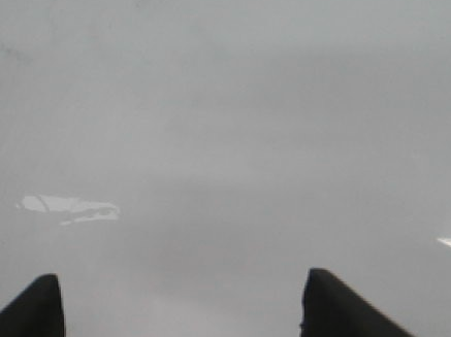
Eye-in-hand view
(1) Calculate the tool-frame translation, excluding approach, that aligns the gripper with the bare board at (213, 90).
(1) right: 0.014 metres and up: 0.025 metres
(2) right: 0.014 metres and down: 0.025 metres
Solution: 1
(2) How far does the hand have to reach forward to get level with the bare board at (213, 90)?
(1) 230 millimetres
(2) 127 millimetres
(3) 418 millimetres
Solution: 2
